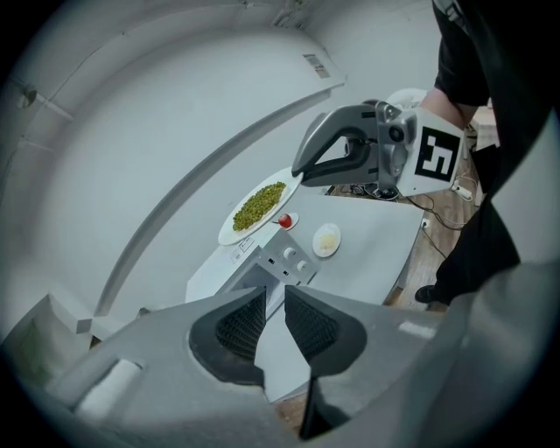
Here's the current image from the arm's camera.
> Check which of the spot at (169, 208) and the spot at (370, 271) is farther from the camera.
The spot at (169, 208) is the more distant one.
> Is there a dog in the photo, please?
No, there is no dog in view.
> So how far away from us is the spot at (244, 135) in this picture?
Maybe 53.0 in.
> depth of the spot at (178, 129) relative to the microwave at (282, 262), how much more
About 20.6 in.
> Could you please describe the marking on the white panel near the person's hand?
It has a black square marker with a blocky white pattern inside it.
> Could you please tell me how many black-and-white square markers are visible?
Just one.
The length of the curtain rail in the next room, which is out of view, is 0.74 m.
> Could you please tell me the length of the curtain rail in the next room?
0.74 m
